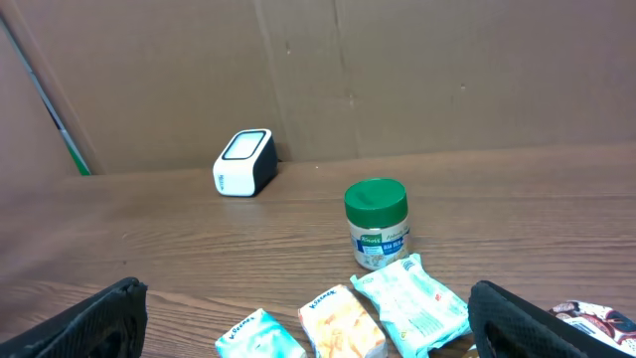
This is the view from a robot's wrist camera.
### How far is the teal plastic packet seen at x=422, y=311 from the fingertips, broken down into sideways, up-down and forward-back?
Right by 8.8 cm, down by 14.0 cm and forward by 12.4 cm

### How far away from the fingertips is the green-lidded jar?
23.4 cm

